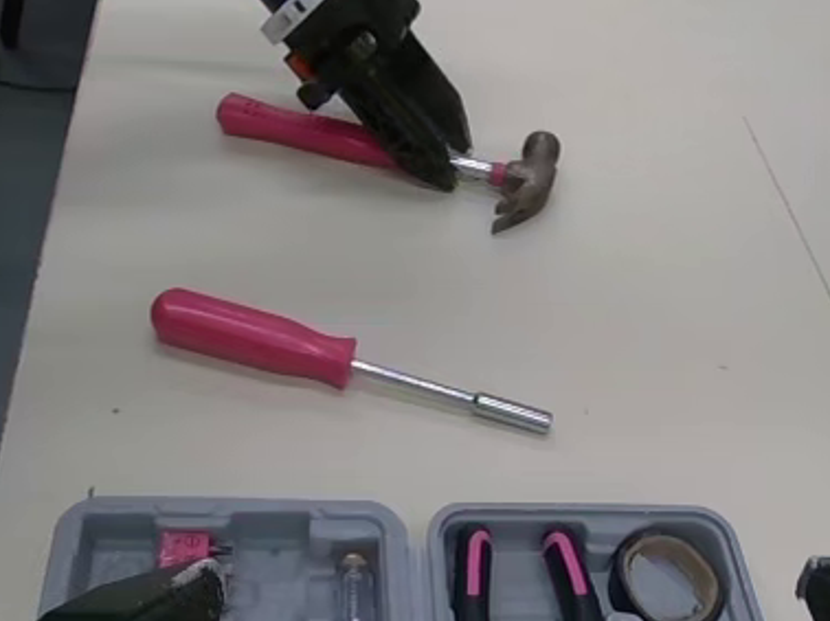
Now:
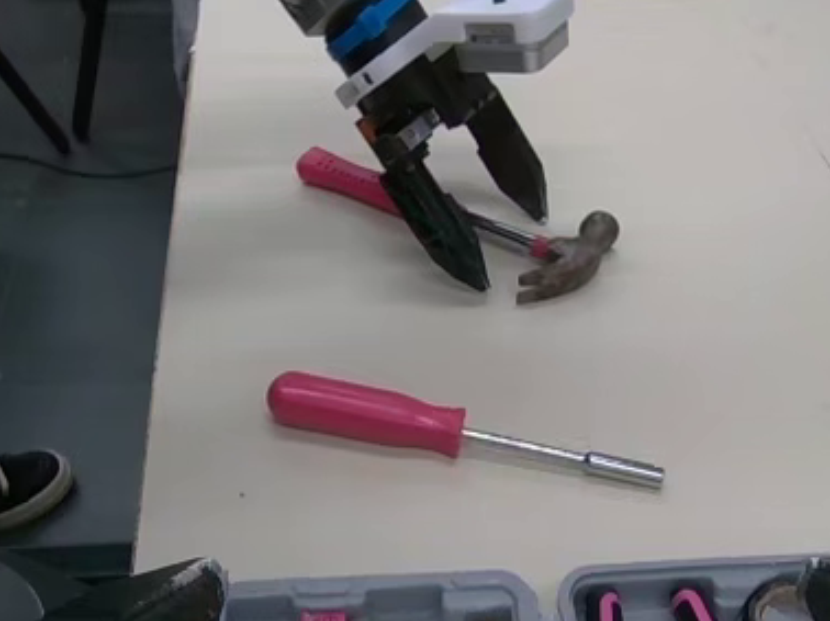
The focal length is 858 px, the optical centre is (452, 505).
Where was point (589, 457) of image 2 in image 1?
[478, 397]
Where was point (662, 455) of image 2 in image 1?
[551, 401]
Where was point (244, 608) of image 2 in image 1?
[103, 524]
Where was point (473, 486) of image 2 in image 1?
[356, 418]
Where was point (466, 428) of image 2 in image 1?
[355, 360]
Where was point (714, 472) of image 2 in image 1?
[602, 422]
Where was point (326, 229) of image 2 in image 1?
[233, 147]
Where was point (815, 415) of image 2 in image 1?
[707, 374]
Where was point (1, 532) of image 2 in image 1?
out of view
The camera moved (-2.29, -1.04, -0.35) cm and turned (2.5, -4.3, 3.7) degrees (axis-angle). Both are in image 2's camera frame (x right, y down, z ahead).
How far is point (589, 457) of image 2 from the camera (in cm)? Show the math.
Same point in image 1: (478, 397)
Lens distortion: small
With the camera's turn undone = (478, 397) rotated by (-2.5, 4.3, -3.7) degrees = (537, 431)
Disparity in x = 537 - 589 = -52 px
Pixels from centre = 537 - 452 = 85 px
Depth = (focal length * move right - pixels from centre * move ahead) / disparity = (858 * (-2.29) - 85 * (-0.35)) / (-52) = (-1964.82 - (-29.75)) / (-52) = -1935.07 / (-52) = 37.2 cm
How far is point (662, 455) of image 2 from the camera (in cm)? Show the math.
Same point in image 1: (551, 401)
Lens distortion: small
With the camera's turn undone = (551, 401) rotated by (-2.5, 4.3, -3.7) degrees = (611, 430)
Disparity in x = 611 - 662 = -51 px
Pixels from centre = 611 - 452 = 159 px
Depth = (focal length * move right - pixels from centre * move ahead) / disparity = (858 * (-2.29) - 159 * (-0.35)) / (-51) = (-1964.82 - (-55.65)) / (-51) = -1909.17 / (-51) = 37.4 cm
